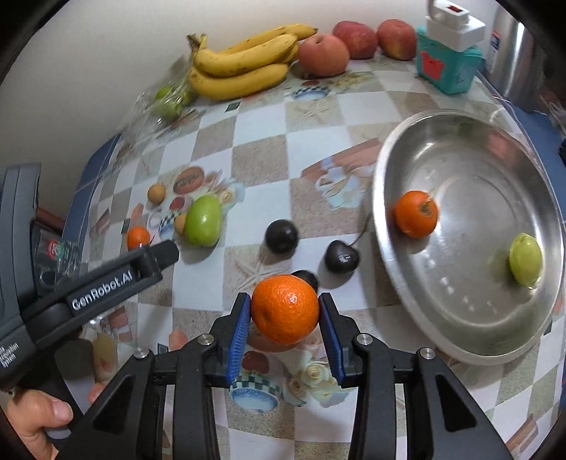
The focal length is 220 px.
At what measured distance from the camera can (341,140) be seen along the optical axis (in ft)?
0.65

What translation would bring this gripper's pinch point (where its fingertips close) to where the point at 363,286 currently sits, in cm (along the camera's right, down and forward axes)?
(6.3, -0.3, 3.0)

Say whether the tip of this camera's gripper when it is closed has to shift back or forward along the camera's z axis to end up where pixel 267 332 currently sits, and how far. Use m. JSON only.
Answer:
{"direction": "back", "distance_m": 0.024}

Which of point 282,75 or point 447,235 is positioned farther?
point 282,75

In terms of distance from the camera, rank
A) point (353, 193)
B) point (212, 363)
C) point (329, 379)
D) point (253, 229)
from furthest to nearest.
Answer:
point (253, 229) → point (353, 193) → point (329, 379) → point (212, 363)

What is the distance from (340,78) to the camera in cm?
22.9

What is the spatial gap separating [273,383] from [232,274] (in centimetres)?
10.4

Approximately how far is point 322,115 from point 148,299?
0.30 metres

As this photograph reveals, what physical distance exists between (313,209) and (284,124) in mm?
117

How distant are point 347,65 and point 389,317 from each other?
1.116ft

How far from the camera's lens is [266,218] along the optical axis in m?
0.20

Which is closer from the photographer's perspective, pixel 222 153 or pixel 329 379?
pixel 329 379

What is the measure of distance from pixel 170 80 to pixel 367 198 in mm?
464

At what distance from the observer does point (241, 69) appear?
0.760ft

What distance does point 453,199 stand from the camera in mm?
150

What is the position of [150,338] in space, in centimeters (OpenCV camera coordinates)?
(-15.4, 11.1, 20.4)

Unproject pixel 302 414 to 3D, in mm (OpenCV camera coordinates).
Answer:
(17, 143, 140)

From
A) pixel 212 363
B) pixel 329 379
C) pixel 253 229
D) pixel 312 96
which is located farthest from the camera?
pixel 312 96

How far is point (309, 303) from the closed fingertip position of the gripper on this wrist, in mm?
28

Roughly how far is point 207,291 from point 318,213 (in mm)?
126

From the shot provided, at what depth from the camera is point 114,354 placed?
216mm

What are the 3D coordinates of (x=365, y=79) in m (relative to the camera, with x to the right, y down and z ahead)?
(0.114, -0.224, 0.217)

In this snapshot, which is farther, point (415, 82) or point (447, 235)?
point (415, 82)

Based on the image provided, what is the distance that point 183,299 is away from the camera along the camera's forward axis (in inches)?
8.01

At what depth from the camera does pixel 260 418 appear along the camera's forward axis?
147 mm

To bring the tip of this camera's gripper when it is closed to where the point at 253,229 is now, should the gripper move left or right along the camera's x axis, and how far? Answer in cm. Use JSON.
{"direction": "left", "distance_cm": 2.8}

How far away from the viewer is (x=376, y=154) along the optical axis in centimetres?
18.5
